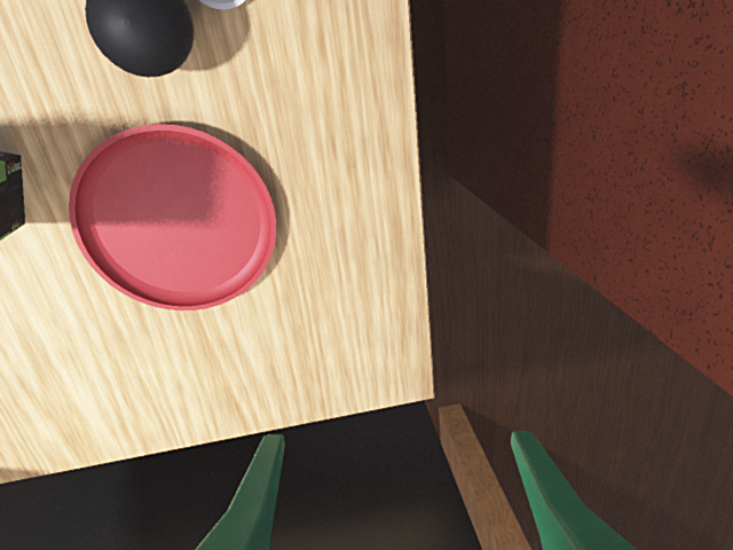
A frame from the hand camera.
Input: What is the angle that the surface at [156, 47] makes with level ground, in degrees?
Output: 36
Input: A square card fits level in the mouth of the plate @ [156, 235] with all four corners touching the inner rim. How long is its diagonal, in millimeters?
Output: 158
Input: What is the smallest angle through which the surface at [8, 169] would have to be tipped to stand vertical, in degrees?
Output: 0
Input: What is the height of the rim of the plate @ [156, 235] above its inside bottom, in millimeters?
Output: 11
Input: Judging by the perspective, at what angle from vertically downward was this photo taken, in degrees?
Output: 27
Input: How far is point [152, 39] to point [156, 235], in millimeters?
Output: 170
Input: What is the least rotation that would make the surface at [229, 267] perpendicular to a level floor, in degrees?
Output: 90
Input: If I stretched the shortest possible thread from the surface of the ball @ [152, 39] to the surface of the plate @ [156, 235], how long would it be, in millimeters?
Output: 37
